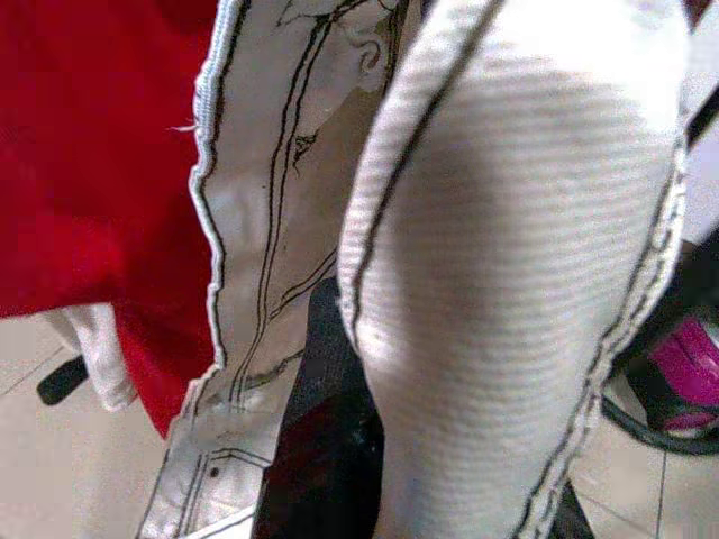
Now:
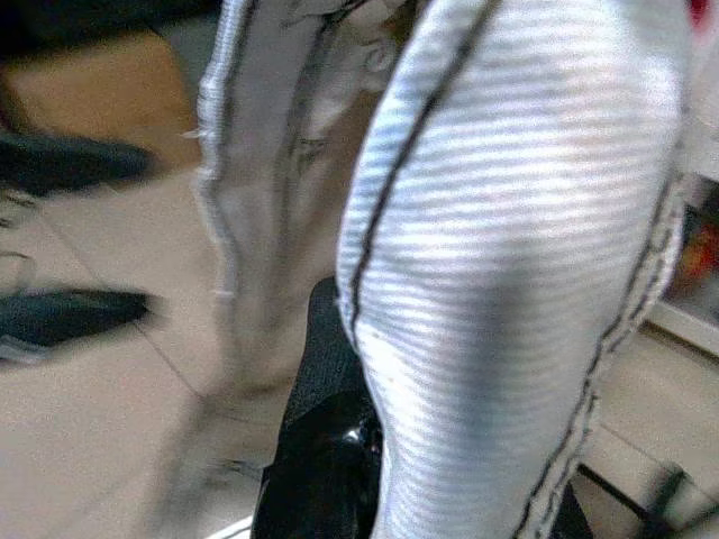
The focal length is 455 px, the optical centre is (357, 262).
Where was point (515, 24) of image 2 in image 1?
moved
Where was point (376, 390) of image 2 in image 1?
moved
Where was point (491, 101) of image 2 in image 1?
moved
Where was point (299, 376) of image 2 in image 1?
on the gripper
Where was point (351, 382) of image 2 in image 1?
on the gripper
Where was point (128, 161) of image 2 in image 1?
out of view
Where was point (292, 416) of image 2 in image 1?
on the gripper
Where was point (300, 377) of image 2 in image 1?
on the gripper
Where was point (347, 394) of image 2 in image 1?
on the gripper
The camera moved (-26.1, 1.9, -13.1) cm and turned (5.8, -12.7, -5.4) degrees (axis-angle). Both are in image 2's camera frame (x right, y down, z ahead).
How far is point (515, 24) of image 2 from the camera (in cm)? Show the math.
Match in image 1: it moved, so can't triangulate
Depth by eye ≈ 4.8 cm
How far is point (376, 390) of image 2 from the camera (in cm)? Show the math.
Match in image 1: it moved, so can't triangulate
Depth by eye ≈ 6.2 cm
